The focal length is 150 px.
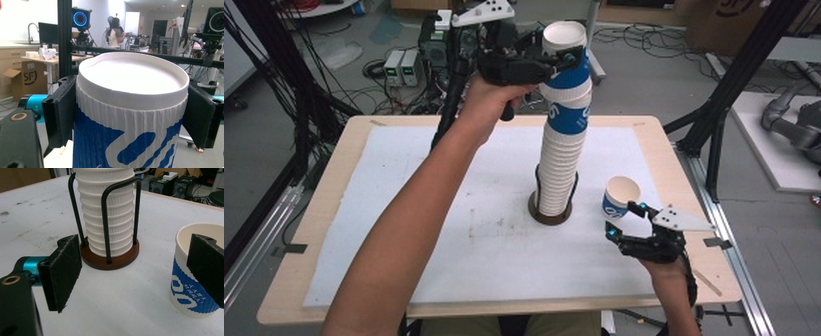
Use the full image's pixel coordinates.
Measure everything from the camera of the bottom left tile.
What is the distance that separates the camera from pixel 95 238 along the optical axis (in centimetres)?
23.1

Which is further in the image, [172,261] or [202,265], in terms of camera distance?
[172,261]

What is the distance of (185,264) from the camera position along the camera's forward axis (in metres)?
0.14

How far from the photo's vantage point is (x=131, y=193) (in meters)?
0.20

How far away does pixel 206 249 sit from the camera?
0.09 m

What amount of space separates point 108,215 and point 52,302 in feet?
0.47

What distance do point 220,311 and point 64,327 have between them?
18.8 cm

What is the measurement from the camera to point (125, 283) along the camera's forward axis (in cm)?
22.0

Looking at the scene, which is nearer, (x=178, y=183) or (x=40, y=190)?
(x=40, y=190)

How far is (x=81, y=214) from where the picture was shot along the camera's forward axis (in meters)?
0.40

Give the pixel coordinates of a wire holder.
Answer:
(109, 255)

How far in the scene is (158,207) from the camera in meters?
0.40

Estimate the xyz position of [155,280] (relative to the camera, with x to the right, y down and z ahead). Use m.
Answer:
(0.065, 0.042, 0.220)

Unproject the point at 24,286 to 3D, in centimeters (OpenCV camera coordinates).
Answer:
(-3.6, 1.4, 6.4)

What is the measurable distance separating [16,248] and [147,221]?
0.908 ft

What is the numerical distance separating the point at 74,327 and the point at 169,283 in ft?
0.45

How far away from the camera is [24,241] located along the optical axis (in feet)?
1.04

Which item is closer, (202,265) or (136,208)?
(202,265)
